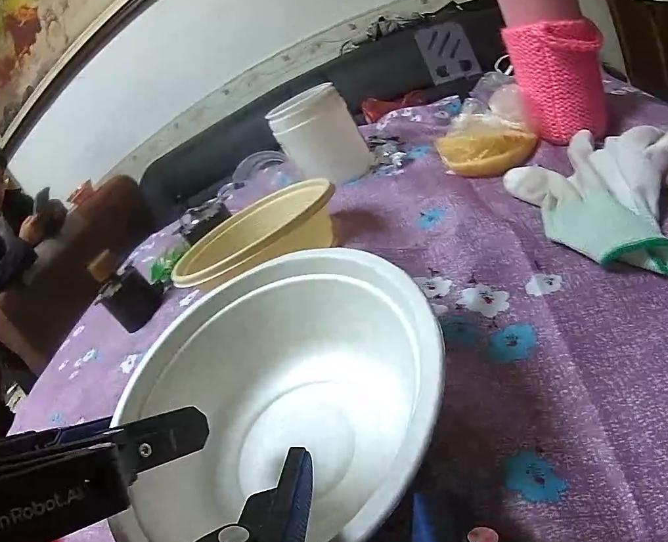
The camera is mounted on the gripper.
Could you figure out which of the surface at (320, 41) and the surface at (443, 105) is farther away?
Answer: the surface at (320, 41)
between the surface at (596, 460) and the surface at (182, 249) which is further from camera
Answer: the surface at (182, 249)
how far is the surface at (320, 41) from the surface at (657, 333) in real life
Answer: ~63.9 inches
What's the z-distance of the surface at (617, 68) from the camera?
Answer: ~43.0 inches
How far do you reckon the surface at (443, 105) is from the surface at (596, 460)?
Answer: ~19.5 inches
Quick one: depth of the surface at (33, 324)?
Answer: ~45.8 inches
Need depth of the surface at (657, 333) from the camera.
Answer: ~5.2 inches
